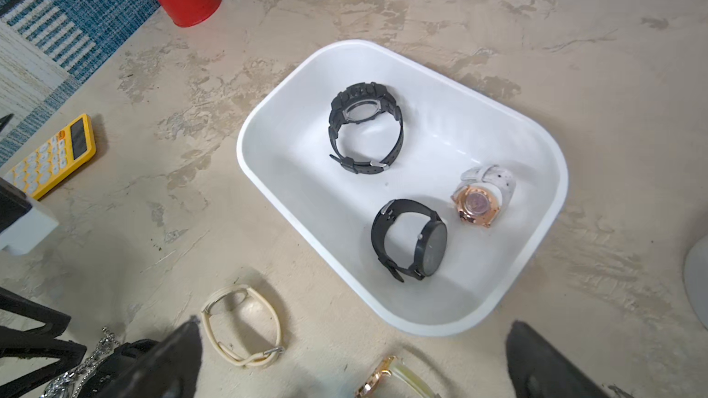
offset to the black watch at [364, 100], gripper frame: Right: 0.7 cm, up: 0.7 cm, forward: 23.7 cm.
fingertip distance (the white tub at [462, 131]): 22.5 cm.
